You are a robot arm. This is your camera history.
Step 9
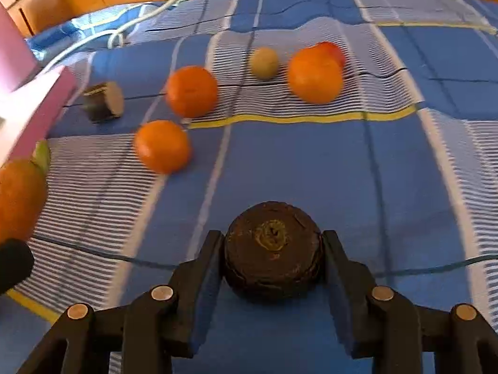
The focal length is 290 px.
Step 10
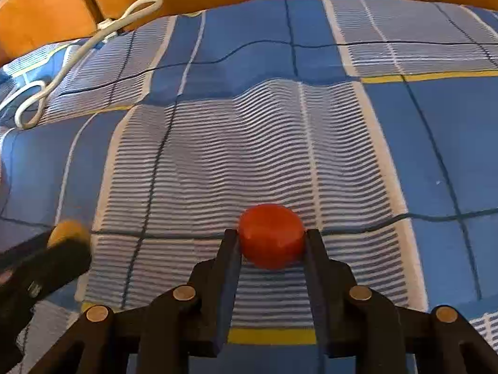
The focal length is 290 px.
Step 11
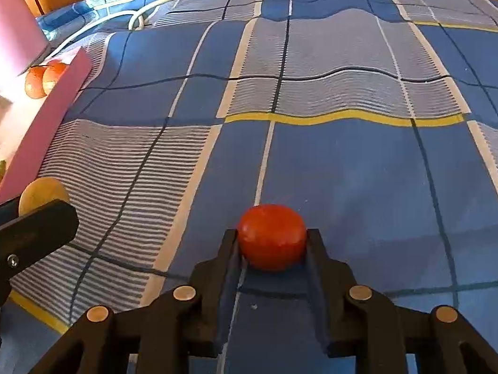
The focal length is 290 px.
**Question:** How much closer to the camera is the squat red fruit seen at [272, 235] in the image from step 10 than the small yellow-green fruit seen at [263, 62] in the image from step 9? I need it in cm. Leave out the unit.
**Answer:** 11.5

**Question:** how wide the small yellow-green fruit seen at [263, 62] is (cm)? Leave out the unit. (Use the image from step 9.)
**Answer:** 2.5

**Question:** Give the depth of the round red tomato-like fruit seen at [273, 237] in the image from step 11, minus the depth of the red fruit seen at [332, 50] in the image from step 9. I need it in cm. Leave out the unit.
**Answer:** -9.3

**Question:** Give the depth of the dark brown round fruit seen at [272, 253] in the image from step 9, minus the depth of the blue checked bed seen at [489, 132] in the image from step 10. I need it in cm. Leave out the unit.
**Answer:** -4.2

